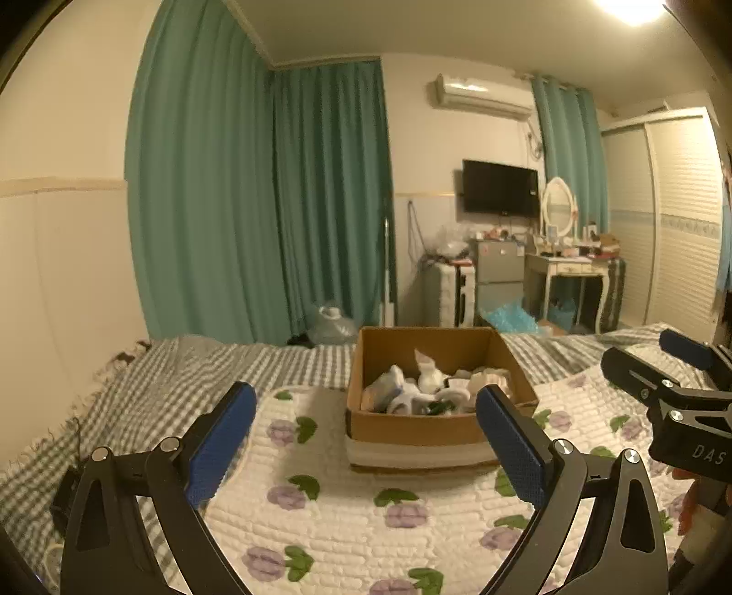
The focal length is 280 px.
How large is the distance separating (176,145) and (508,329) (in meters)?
1.929

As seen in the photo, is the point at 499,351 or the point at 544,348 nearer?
the point at 499,351

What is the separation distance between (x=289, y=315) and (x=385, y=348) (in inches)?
78.31

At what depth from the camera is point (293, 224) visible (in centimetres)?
214.8

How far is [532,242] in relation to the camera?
201.8cm

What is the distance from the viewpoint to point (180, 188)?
34.82 inches

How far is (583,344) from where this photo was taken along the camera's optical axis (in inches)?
20.83

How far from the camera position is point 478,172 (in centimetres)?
193.6

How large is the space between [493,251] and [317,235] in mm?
1360

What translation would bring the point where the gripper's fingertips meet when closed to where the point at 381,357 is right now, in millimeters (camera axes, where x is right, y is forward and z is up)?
(30, 316, -44)

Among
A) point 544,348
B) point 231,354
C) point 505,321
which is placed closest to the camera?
point 544,348

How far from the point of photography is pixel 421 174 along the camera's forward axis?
80.31 inches

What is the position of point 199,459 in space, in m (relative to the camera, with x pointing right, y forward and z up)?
(-0.048, 0.065, -0.045)

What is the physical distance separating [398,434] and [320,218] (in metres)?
2.130

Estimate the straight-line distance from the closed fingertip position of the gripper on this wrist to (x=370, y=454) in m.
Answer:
0.203

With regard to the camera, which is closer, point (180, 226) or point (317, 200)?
point (180, 226)

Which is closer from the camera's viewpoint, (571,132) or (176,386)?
(176,386)

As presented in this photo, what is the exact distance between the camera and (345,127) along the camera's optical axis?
6.390ft

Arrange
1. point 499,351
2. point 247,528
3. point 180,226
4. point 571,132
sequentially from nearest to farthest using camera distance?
point 247,528 → point 499,351 → point 180,226 → point 571,132

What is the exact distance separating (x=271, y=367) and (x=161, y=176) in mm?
827

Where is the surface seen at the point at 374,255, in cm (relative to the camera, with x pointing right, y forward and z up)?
(9.2, 226.7, 42.8)

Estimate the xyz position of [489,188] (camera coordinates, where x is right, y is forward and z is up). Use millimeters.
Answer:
(1024, 1976, 967)

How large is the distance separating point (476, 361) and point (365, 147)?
209.2 cm

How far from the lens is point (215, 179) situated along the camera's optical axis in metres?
1.137

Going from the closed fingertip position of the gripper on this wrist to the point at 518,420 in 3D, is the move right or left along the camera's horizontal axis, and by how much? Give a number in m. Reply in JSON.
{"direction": "right", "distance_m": 0.053}

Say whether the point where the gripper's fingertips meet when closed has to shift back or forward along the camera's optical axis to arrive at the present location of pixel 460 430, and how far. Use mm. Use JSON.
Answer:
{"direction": "forward", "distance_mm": 132}

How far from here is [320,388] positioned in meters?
0.445
